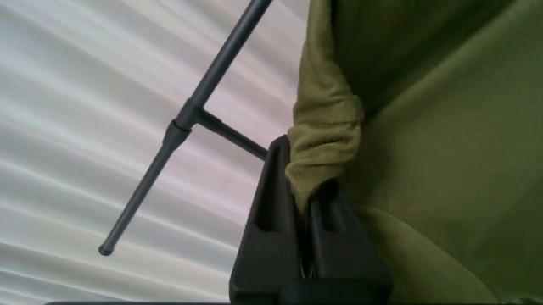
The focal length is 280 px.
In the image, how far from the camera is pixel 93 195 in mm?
1116

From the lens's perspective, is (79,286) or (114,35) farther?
(79,286)

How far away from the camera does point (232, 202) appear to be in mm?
1293

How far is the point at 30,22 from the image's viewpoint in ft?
2.747

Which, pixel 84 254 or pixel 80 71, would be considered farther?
pixel 84 254

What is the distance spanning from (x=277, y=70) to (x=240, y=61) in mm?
148

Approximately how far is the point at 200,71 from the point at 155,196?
1.880 feet

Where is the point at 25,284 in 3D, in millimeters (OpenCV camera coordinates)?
(-1090, 583, 1220)

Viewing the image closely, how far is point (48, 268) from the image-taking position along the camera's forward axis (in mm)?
1217

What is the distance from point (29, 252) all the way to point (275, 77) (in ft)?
4.185

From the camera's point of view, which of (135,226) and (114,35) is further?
(135,226)

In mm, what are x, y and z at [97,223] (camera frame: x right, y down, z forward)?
(-738, 298, 1171)

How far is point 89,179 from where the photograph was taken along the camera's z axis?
1.087 meters

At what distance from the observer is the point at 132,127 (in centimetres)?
103.9

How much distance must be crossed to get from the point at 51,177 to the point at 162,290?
0.755m

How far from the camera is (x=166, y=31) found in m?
0.920

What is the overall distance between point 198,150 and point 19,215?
2.474 feet

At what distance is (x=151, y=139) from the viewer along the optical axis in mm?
1073

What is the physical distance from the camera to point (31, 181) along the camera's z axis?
41.03 inches

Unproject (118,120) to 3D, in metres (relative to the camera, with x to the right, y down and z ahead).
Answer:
(-0.561, -0.123, 1.017)

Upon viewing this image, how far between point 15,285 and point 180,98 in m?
1.128
